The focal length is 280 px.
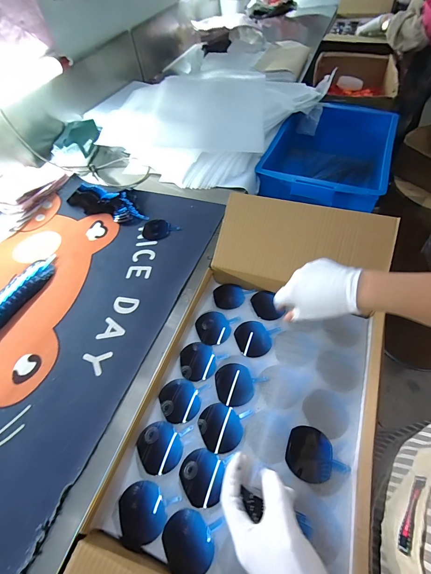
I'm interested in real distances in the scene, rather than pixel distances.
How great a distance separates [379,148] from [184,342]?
2.917 feet

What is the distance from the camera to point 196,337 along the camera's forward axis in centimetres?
48.1

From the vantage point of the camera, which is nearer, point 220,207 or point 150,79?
point 220,207

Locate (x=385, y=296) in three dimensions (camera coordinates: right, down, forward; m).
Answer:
(0.201, 0.011, 0.334)

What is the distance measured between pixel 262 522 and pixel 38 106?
1.063 m

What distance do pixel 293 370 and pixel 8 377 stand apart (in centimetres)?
43.4

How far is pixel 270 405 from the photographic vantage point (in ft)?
1.350

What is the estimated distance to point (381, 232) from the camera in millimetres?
475

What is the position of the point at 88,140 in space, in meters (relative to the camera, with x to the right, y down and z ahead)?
(-0.347, -0.404, 0.773)

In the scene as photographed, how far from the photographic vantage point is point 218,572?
31.4 cm

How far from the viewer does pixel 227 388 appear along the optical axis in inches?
16.94

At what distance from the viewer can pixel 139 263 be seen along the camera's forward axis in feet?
1.789

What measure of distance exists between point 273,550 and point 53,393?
0.339 meters

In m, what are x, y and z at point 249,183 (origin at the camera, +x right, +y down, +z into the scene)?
(0.084, -0.258, 0.700)

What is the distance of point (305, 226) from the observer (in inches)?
19.83

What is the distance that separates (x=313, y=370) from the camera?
434 millimetres

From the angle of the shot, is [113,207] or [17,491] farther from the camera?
[113,207]

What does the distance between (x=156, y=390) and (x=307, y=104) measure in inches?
33.68

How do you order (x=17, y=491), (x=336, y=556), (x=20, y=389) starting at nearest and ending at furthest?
(x=336, y=556) < (x=17, y=491) < (x=20, y=389)

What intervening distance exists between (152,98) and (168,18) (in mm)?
648

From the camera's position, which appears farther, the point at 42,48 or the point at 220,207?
the point at 42,48

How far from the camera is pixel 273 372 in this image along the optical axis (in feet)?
1.439

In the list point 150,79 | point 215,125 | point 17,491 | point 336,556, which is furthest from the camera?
point 150,79
